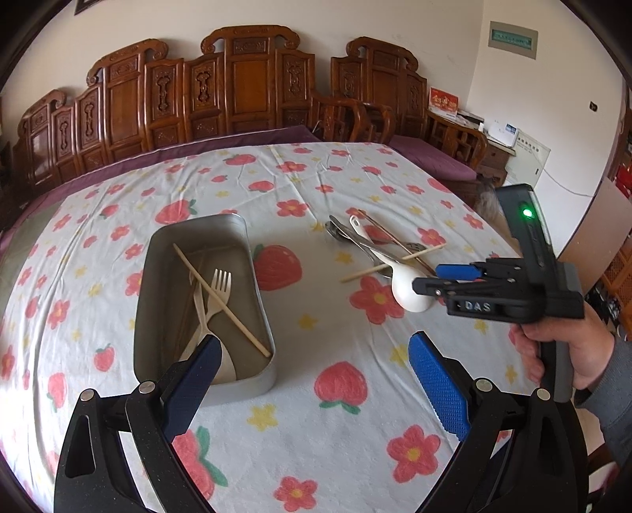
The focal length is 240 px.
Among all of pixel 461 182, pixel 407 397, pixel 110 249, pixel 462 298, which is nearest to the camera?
pixel 462 298

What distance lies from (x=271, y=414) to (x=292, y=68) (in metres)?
1.424

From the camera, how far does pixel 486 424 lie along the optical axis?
0.151 feet

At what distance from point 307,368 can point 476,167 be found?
1.418 m

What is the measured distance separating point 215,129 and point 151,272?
113.2 centimetres

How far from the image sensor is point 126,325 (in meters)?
0.216

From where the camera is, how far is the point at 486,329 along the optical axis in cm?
25.8

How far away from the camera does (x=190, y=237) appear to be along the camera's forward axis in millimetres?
285

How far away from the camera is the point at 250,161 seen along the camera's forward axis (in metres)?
0.536

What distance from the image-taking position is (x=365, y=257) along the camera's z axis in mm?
331

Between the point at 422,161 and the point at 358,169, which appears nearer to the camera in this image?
the point at 358,169

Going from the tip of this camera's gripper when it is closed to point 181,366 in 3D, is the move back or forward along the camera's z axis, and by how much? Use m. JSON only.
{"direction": "back", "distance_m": 0.051}

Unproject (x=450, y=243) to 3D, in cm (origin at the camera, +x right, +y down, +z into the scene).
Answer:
(23.7, -4.4, 37.8)

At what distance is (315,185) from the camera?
464 millimetres

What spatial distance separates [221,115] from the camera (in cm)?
99.7

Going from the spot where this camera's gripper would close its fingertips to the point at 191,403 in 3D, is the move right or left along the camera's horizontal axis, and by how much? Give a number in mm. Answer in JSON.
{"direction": "left", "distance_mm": 48}

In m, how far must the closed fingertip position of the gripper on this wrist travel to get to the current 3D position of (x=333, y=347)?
0.115

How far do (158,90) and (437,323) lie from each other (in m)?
1.458

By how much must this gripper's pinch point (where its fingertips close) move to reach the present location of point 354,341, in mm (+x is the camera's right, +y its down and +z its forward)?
(40, 40, 110)

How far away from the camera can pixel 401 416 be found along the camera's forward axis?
18.6 centimetres

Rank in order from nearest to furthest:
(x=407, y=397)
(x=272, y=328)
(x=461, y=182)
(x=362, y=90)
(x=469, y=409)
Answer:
(x=469, y=409)
(x=407, y=397)
(x=272, y=328)
(x=461, y=182)
(x=362, y=90)

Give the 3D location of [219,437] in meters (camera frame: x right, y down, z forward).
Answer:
(-0.083, 0.145, 0.160)

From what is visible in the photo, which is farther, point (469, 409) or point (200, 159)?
point (200, 159)

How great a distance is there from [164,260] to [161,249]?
0.016 meters

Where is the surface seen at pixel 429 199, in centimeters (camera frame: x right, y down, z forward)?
(25.5, -15.3, 48.5)

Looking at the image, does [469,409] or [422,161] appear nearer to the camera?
[469,409]

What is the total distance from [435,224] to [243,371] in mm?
404
